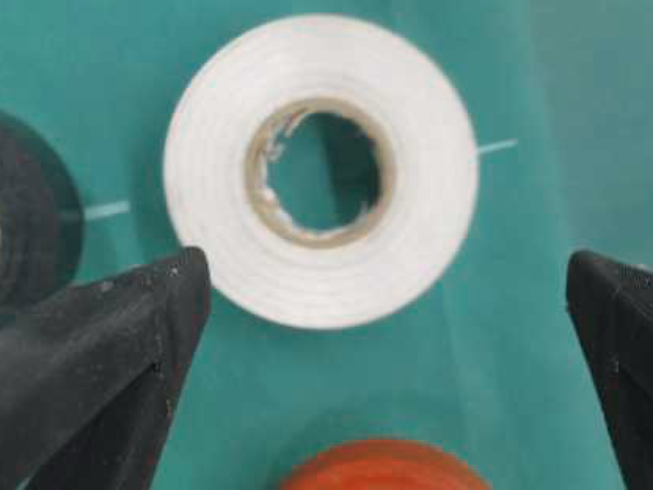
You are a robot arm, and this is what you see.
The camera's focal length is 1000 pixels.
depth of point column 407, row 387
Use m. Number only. 0.274
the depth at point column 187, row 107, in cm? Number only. 25.2
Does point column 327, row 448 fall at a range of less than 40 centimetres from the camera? Yep.
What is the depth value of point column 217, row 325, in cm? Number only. 27.5
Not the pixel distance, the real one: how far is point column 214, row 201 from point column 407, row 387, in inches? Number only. 2.9
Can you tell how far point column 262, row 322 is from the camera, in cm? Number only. 27.4
